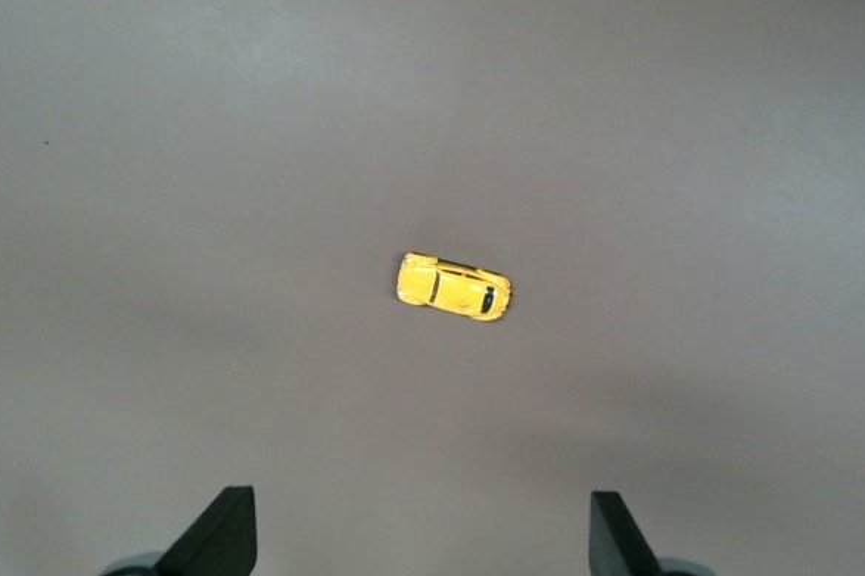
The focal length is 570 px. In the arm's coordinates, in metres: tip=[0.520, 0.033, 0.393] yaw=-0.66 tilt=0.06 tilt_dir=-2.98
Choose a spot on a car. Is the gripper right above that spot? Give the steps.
Car: pixel (456, 288)
Where the gripper would land: (465, 297)
Offset right in the image ≈ -0.008 m
Offset up in the image ≈ 0.009 m
Image right, in the arm's axes = (cos(yaw), sin(yaw)) = (cos(-0.66), sin(-0.66)) = (0.790, -0.613)
Image up, in the arm's axes = (-sin(yaw), cos(yaw)) = (0.613, 0.790)
Move = offset right · image right + offset up · image up = -0.008 · (0.790, -0.613) + 0.009 · (0.613, 0.790) = (-0.001, 0.012) m
Target = tip + move = (0.520, 0.033) + (-0.001, 0.012) = (0.519, 0.045) m
Distance to move = √((-0.001)² + 0.012²) = 0.012 m
Lined up (within 0.02 m)? 0.012 < 0.02, so yes
